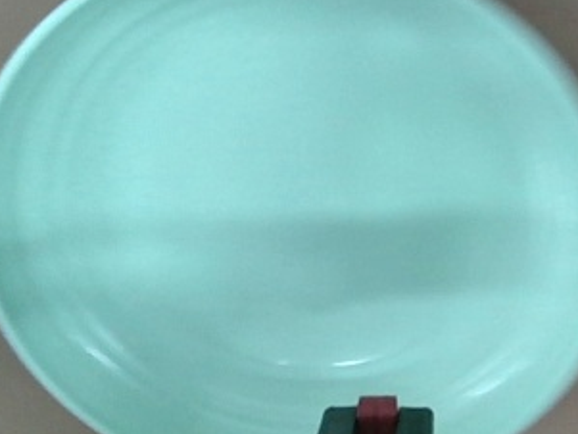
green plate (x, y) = (283, 202)
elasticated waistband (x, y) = elasticated waistband not visible
